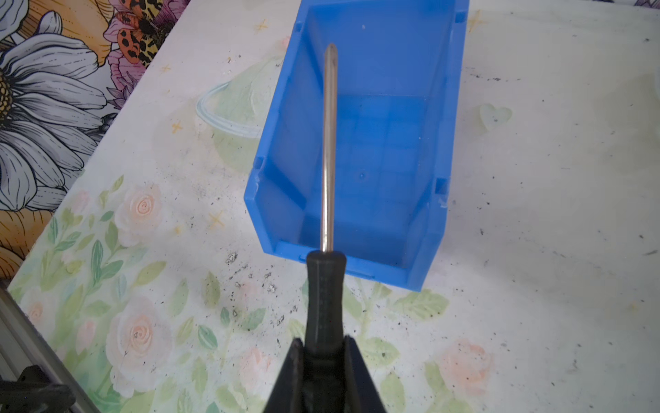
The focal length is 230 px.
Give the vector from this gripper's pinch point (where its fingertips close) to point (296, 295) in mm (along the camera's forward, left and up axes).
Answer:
(180, 31, -37)

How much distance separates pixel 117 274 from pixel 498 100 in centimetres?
56.0

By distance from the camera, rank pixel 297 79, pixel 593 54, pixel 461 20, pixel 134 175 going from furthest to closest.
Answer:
1. pixel 134 175
2. pixel 593 54
3. pixel 297 79
4. pixel 461 20

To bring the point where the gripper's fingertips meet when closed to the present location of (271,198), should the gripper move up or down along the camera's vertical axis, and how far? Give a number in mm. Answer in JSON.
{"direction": "up", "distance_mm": 66}

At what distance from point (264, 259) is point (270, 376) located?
123 mm

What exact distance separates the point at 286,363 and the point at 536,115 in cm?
34.4

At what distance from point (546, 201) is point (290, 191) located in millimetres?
264

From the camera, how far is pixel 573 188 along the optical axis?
0.233m

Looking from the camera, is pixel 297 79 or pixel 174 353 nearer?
pixel 297 79

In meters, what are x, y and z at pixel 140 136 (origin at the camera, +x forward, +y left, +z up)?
(0.406, 0.323, 0.131)

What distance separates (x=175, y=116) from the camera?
39.7cm

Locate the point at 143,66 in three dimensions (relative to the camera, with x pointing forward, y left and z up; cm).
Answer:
(49.3, 38.4, 30.0)

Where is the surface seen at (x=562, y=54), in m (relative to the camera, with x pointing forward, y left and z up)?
(0.266, -0.274, 0.174)

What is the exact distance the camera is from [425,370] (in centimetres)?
22.7

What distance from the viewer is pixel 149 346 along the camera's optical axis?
0.305m

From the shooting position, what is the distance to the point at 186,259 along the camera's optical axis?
323mm

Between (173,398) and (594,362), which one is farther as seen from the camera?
(173,398)

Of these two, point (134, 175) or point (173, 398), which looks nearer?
point (173, 398)

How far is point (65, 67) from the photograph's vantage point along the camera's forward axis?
1.309 feet

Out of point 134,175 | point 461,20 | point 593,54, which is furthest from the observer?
point 134,175

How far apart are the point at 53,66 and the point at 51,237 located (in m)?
0.269

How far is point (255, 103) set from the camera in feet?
1.182

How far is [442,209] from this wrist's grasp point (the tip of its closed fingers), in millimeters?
112

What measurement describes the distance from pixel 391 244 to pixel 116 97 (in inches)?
23.74

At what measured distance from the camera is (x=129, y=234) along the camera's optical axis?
357 millimetres

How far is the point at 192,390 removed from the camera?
10.95 inches

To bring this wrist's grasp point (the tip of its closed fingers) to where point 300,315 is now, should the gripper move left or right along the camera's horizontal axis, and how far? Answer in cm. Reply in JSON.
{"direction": "left", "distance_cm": 2.6}
